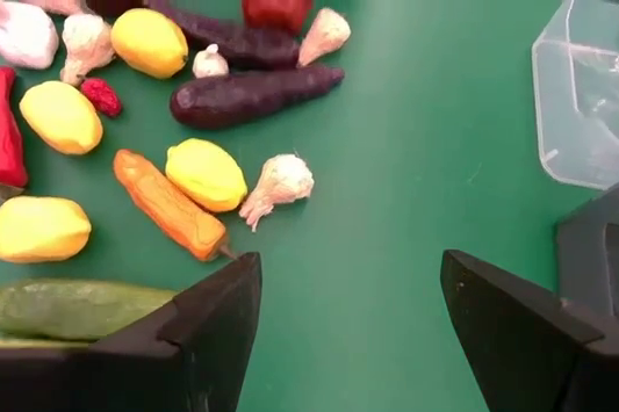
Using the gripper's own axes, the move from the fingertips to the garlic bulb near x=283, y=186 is 33 millimetres left, 38 millimetres down and 206 millimetres forward.
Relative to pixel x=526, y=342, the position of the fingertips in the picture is higher.
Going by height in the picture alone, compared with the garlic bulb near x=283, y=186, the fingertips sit lower.
